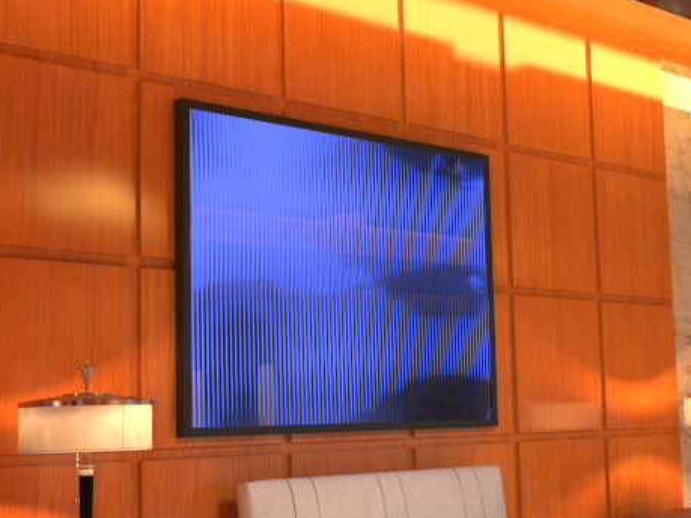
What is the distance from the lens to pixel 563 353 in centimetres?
750

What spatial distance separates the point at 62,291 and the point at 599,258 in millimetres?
3589

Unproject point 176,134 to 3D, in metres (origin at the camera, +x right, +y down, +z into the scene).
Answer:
(-0.72, -0.54, 5.82)

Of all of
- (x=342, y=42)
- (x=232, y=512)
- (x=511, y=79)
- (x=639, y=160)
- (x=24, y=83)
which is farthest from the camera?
(x=639, y=160)

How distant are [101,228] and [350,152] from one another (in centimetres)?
142

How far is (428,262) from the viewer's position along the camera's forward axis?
22.2ft

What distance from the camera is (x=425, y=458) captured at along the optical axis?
6.66 metres

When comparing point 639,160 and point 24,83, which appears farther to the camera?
point 639,160

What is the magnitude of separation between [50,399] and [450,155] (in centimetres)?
301

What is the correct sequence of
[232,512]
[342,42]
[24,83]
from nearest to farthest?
[24,83], [232,512], [342,42]

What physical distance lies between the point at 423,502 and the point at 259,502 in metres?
0.95

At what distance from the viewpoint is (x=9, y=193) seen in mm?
5283

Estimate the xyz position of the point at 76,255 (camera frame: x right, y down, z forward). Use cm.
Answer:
(-108, -2, 548)

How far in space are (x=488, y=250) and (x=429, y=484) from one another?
1.40 metres

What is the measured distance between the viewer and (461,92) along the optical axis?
7.14m

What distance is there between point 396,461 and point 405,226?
3.81ft

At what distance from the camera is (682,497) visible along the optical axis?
26.7ft

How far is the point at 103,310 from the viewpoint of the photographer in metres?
5.51

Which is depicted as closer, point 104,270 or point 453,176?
point 104,270

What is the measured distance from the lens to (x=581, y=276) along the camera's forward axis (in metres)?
7.69

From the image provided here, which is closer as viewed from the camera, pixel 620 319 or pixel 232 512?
pixel 232 512

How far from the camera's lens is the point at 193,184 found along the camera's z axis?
229 inches

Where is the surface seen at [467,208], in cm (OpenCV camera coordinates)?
(64, -27, 700)
